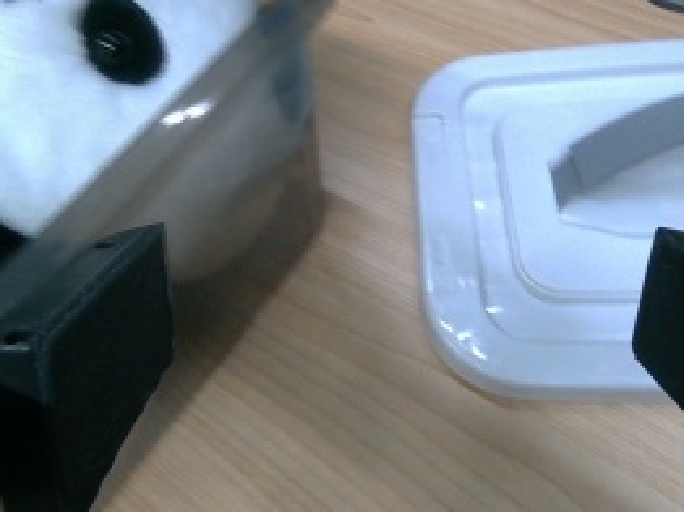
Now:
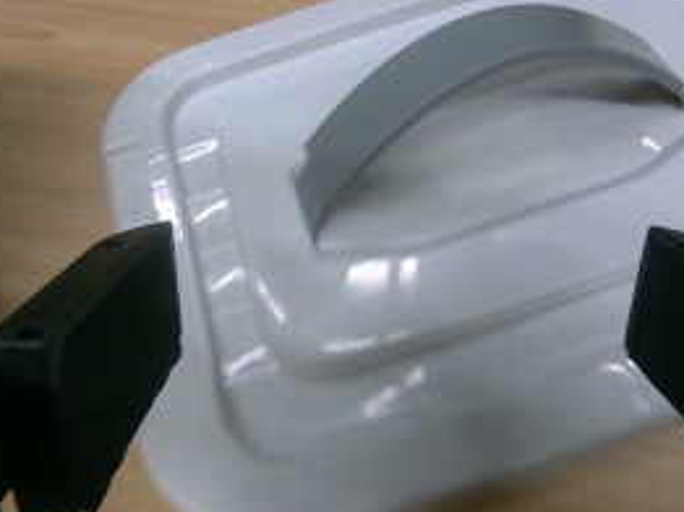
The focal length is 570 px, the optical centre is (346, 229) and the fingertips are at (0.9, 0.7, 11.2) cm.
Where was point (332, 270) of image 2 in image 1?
[568, 234]
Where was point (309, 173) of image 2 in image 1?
[565, 167]
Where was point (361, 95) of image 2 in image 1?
[619, 125]
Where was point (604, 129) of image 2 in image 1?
out of view
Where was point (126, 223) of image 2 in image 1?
[424, 167]
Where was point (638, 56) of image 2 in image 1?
out of view
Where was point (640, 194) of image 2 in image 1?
out of view
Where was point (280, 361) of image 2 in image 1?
[522, 282]
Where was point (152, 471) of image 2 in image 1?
[433, 317]
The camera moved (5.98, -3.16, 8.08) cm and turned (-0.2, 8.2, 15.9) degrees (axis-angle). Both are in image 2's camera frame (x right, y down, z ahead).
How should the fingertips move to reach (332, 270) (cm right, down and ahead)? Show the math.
Match in image 1: (568, 234)
Lens distortion: small
Corrected for the turn = (568, 234) rotated by (0.2, -8.2, -15.9) degrees = (472, 184)
Shift in x = 472 - 332 = 140 px
Pixels from centre = 472 - 346 = 126 px
Depth = (focal length * move right - pixels from centre * move ahead) / shift = (570 * 5.98 - 126 * 8.08) / 140 = (3408.6 - 1018.08) / 140 = 2390.52 / 140 = 17.1 cm
Right of the camera = (x - centre x) * depth / focal length = (332 - 346) * 17.1 / 570 = -0.4 cm
Down from the camera = (y - centre y) * depth / focal length = (270 - 229) * 17.1 / 570 = 1.2 cm
From the fingertips = (right, down, depth) - fingertips = (-0.4, 1.2, 17.1) - (0.9, 0.7, 11.2) = (-1.3, 0.5, 5.9) cm
Is that point where the fingertips would close? no
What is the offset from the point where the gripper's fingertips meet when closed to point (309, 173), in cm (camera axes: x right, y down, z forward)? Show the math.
Match in image 1: (565, 167)
Lens distortion: small
Corrected for the turn = (565, 167) rotated by (0.2, -8.2, -15.9) degrees = (453, 123)
Shift in x = 453 - 309 = 144 px
Pixels from centre = 453 - 346 = 107 px
Depth = (focal length * move right - pixels from centre * move ahead) / shift = (570 * 5.98 - 107 * 8.08) / 144 = (3408.6 - 864.56) / 144 = 2544.04 / 144 = 17.7 cm
Right of the camera = (x - centre x) * depth / focal length = (309 - 346) * 17.7 / 570 = -1.1 cm
Down from the camera = (y - centre y) * depth / focal length = (173 - 229) * 17.7 / 570 = -1.7 cm
From the fingertips = (right, down, depth) - fingertips = (-1.1, -1.7, 17.7) - (0.9, 0.7, 11.2) = (-2.0, -2.4, 6.5) cm
Is that point where the fingertips would close? no
